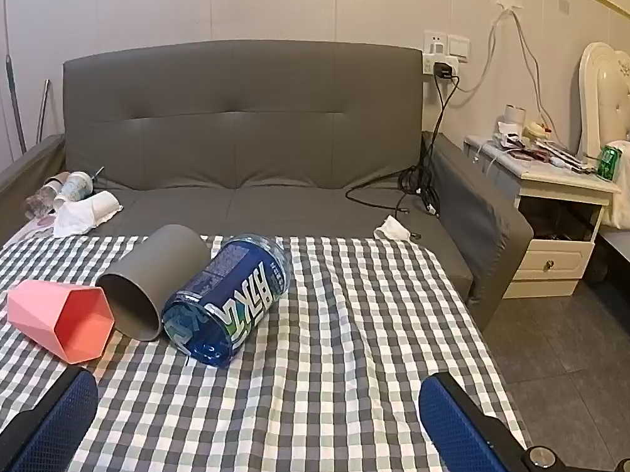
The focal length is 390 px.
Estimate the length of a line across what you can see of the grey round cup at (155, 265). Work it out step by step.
True size: about 11.3 cm
Endpoints: (114, 327), (182, 226)
Size in pixels = sqrt((182 - 114)^2 + (327 - 226)^2) = 122 px
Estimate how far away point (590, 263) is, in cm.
110.8
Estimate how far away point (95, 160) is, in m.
1.147
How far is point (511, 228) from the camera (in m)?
0.675
